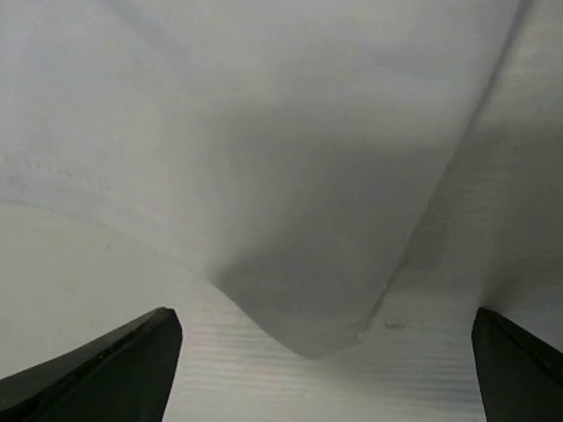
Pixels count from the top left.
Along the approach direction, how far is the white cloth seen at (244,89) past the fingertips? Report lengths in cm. Approximately 2.8 cm.
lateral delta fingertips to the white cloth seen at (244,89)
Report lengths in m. Left by 0.018 m.
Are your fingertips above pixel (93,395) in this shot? Yes.
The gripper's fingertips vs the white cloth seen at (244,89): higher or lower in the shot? Lower.
